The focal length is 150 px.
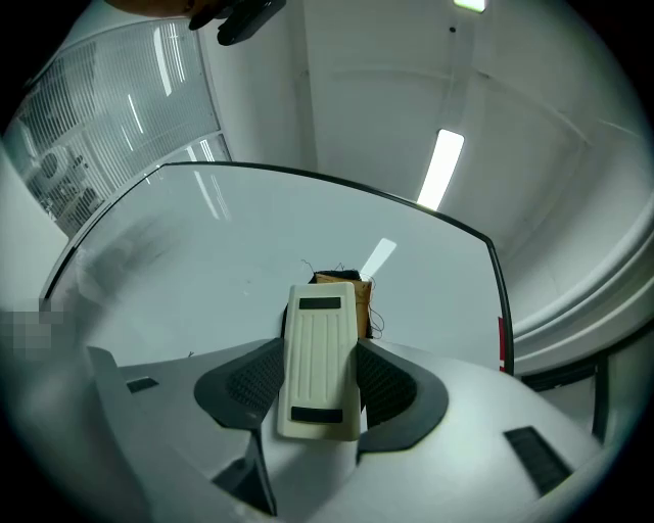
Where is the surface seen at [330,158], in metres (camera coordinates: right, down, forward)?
(0.063, -1.265, 1.728)

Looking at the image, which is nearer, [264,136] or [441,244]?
[441,244]

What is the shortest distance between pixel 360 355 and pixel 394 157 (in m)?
1.911

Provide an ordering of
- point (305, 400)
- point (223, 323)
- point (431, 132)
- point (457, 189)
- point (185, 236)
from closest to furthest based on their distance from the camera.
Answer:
point (305, 400)
point (223, 323)
point (185, 236)
point (431, 132)
point (457, 189)

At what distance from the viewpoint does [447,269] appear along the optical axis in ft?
0.508

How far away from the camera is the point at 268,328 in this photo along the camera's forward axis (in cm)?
11.6

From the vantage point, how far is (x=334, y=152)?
164.5 centimetres

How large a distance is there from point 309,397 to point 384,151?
1.939 metres

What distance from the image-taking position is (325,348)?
0.290ft

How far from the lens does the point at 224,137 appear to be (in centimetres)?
101.9

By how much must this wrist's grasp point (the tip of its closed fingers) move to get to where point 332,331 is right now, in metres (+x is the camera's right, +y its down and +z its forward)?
(0.011, -0.007, -0.014)

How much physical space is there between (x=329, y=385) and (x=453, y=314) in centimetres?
13.5

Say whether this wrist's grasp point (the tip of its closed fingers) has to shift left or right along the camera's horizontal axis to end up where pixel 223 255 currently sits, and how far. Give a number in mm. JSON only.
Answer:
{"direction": "left", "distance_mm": 110}

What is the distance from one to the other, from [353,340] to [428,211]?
0.787 ft

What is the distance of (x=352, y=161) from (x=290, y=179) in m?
1.776

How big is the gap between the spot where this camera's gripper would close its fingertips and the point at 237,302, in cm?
7.7

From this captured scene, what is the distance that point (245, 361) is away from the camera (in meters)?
0.060

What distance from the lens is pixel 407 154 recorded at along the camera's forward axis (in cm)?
132.4

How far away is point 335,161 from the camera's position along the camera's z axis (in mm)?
1739

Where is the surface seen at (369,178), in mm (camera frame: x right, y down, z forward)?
(542, -1008, 1737)

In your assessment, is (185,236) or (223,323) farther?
(185,236)

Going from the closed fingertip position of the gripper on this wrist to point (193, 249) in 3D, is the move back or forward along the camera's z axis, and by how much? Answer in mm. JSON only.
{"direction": "forward", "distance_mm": 55}

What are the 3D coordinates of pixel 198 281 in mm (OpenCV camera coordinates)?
(-135, 23, 136)

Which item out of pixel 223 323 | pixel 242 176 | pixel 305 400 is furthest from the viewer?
pixel 242 176

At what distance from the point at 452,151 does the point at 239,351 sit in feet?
4.879

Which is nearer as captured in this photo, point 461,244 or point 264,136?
point 461,244

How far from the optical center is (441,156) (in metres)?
0.869
